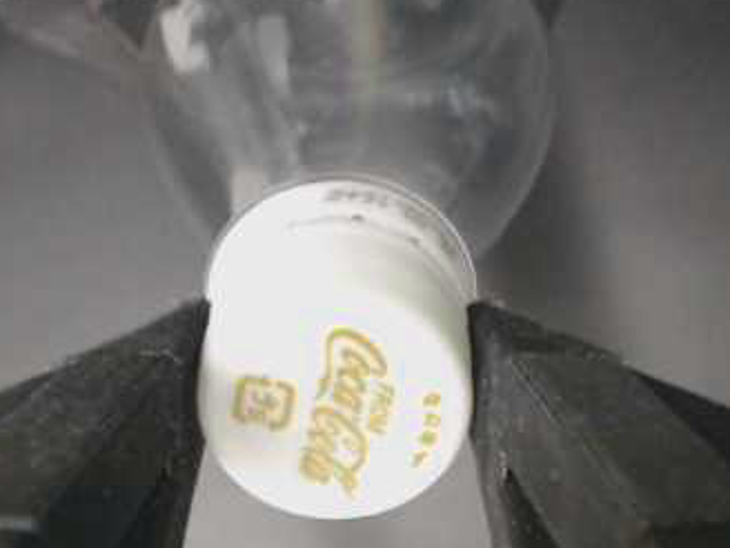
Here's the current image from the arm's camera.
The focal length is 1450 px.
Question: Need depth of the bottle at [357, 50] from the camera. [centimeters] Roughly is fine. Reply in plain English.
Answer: The distance between the lens and the bottle at [357, 50] is 21 centimeters.

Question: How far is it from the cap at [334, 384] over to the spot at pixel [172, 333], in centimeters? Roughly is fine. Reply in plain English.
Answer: The cap at [334, 384] and the spot at pixel [172, 333] are 2 centimeters apart.

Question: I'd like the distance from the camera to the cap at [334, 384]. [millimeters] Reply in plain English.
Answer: The range from the camera to the cap at [334, 384] is 155 millimeters.

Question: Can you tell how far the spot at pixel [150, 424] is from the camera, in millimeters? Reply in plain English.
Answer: The z-distance from the camera to the spot at pixel [150, 424] is 127 millimeters.

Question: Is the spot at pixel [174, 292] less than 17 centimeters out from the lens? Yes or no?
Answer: No

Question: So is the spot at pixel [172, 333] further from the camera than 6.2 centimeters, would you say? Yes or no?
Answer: Yes

